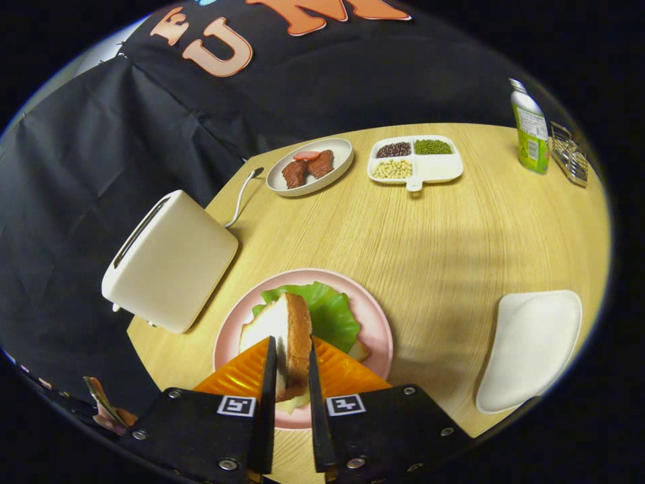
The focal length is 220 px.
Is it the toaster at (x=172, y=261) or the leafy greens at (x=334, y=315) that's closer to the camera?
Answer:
the leafy greens
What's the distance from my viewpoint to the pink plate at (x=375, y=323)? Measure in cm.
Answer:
roughly 18.3 centimeters
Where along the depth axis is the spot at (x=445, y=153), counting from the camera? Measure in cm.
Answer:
roughly 30.7 centimeters
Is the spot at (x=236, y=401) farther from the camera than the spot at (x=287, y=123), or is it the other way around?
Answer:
the spot at (x=287, y=123)
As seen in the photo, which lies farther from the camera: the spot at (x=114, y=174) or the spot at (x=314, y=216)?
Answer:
the spot at (x=114, y=174)
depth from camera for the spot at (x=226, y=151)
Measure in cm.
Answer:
roughly 94.1 centimeters
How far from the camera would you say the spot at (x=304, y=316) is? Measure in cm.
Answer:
roughly 13.1 centimeters
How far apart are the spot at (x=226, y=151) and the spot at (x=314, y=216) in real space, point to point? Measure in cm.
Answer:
roughly 87.8 centimeters
